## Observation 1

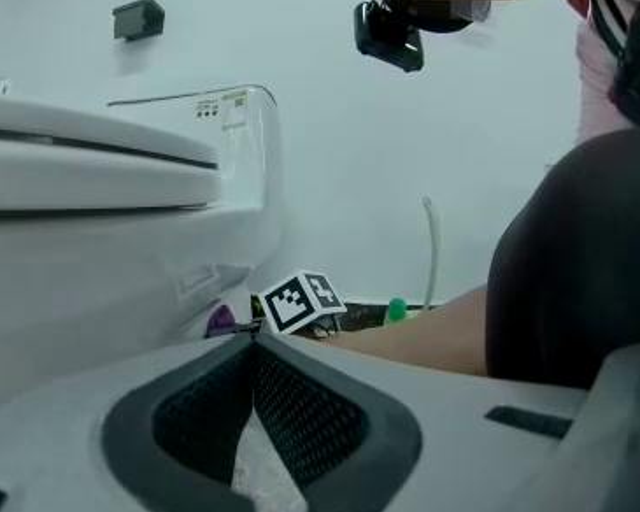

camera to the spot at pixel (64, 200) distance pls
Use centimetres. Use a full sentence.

In this image, the depth of the spot at pixel (64, 200) is roughly 7.9 cm.

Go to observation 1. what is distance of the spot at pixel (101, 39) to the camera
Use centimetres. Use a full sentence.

Looking through the camera, the spot at pixel (101, 39) is about 59.3 cm away.

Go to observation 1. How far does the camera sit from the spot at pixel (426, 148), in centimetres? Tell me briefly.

The depth of the spot at pixel (426, 148) is 73.9 cm.

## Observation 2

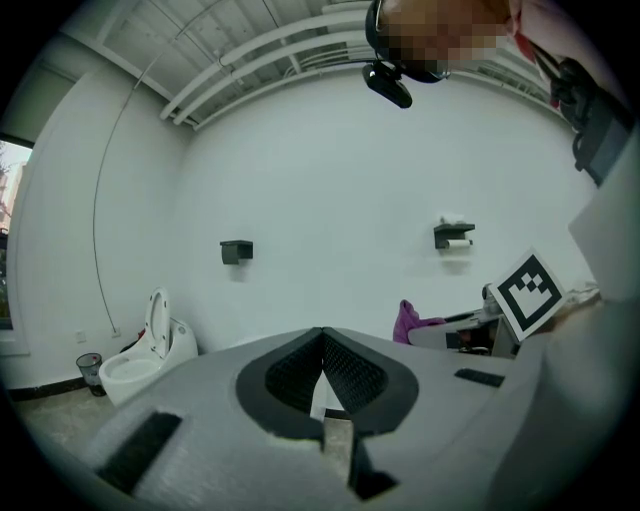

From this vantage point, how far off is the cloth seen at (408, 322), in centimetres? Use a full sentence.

The cloth seen at (408, 322) lies at roughly 19.1 cm from the camera.

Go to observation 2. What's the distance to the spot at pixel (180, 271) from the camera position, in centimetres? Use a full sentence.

Judging by eye, the spot at pixel (180, 271) is 105.5 cm from the camera.

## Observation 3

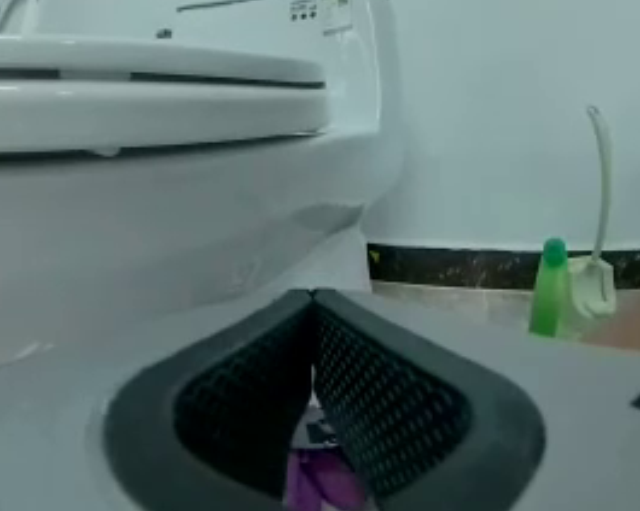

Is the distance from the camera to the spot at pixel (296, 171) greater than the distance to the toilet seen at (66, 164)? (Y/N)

Y

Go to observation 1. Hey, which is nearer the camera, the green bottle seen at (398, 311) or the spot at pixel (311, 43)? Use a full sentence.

Of the green bottle seen at (398, 311) and the spot at pixel (311, 43), the shallower in depth is the green bottle seen at (398, 311).

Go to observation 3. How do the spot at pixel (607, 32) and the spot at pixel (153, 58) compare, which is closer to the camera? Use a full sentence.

Depth-wise, of the spot at pixel (607, 32) and the spot at pixel (153, 58), the nearer is the spot at pixel (153, 58).

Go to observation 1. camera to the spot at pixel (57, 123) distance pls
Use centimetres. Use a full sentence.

The scene depth at the spot at pixel (57, 123) is 6.7 cm.

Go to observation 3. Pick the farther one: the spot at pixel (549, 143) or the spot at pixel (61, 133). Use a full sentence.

Comparing the spot at pixel (61, 133) and the spot at pixel (549, 143), the more distant object is the spot at pixel (549, 143).

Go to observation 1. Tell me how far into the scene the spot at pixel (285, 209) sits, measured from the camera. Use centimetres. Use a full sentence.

From where the picture was taken, the spot at pixel (285, 209) is about 76.8 cm away.

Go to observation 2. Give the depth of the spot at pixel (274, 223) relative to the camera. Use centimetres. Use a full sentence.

In camera coordinates, the spot at pixel (274, 223) has a depth of 82.3 cm.

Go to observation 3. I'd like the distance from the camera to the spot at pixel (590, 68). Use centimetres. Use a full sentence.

The photo places the spot at pixel (590, 68) at a depth of 59.7 cm.

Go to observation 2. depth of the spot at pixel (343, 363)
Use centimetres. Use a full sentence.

The spot at pixel (343, 363) is at a depth of 8.0 cm.

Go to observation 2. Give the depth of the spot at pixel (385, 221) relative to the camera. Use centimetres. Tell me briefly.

The depth of the spot at pixel (385, 221) is 67.8 cm.

